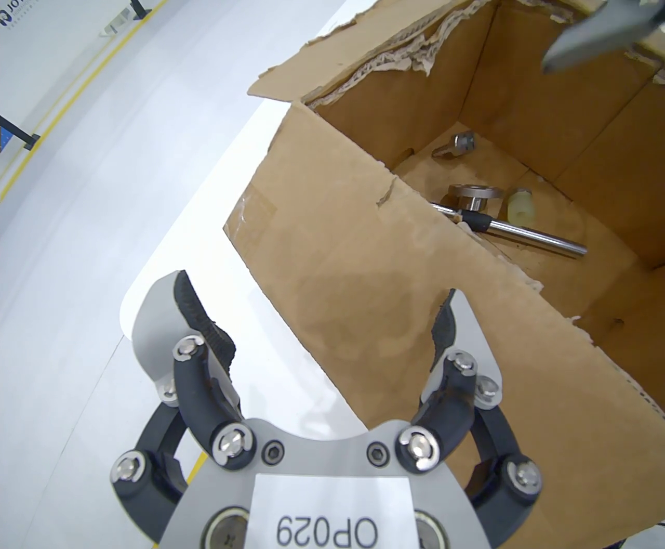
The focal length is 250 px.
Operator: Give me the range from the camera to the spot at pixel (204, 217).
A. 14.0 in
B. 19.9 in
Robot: A.
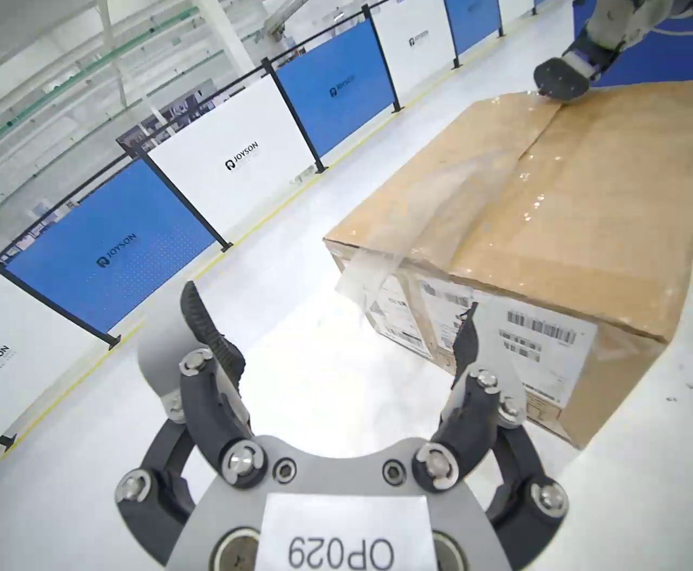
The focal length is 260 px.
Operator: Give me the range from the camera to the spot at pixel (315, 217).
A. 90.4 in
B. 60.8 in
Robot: A.
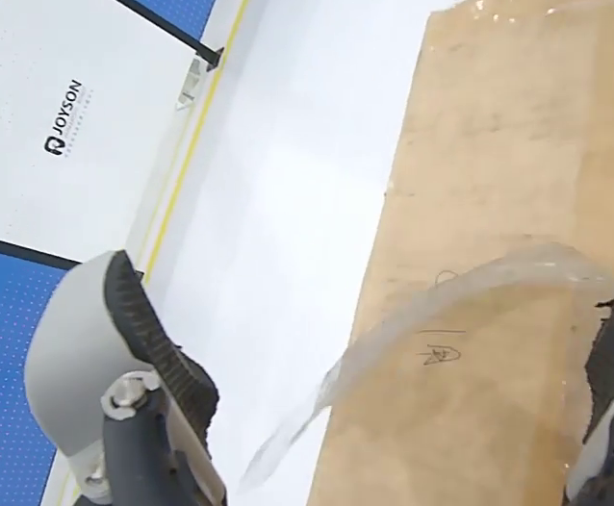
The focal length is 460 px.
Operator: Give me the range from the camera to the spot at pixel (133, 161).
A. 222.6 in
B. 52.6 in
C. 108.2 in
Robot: C.
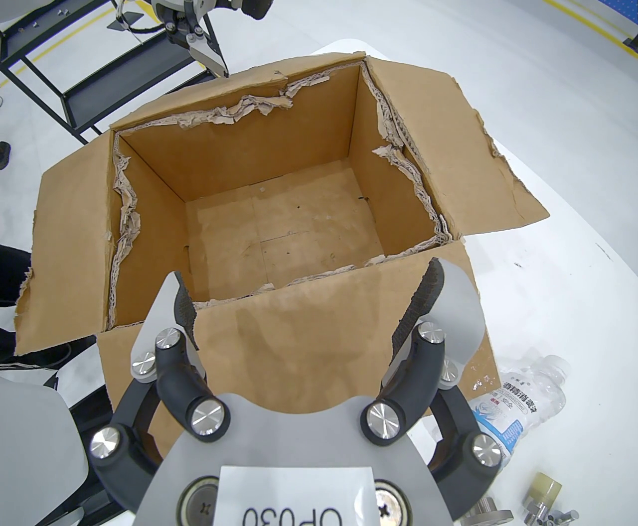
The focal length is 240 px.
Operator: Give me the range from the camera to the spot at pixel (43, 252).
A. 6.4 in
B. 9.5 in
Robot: B.
